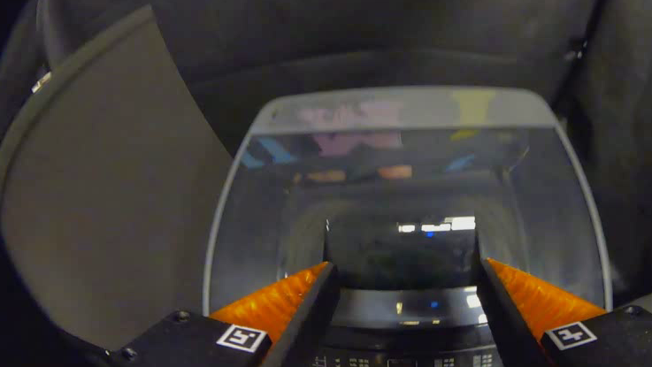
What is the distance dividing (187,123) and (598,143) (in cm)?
99.8

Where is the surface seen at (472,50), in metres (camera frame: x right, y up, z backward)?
(0.356, 0.391, -0.596)

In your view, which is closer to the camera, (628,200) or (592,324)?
(592,324)

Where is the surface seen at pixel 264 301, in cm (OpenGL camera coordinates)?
(-3.2, -6.1, -12.2)

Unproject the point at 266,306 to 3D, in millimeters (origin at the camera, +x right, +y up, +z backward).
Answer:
(-30, -62, -117)

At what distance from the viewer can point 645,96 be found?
1.116 feet

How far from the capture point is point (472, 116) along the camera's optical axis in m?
0.26

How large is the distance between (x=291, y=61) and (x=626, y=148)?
38.35 inches

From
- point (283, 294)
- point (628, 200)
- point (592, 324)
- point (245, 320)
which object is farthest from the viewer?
point (628, 200)

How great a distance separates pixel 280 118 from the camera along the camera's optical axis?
12.67 inches

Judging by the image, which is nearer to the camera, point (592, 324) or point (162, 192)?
point (592, 324)

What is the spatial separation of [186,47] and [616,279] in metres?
1.62

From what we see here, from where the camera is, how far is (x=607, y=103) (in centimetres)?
48.4

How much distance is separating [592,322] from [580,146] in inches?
37.72

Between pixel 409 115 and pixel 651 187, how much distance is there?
0.78 metres

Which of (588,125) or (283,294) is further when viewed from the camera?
(588,125)

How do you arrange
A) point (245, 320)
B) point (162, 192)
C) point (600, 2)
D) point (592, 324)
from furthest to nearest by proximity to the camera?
point (600, 2) → point (162, 192) → point (245, 320) → point (592, 324)

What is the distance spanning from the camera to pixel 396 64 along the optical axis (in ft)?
2.21

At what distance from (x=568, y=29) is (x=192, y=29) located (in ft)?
3.33

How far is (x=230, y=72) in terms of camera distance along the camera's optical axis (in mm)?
733

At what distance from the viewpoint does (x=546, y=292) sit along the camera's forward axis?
0.301 ft

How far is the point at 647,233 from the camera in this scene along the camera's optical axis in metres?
0.43

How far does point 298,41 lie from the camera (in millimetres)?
641
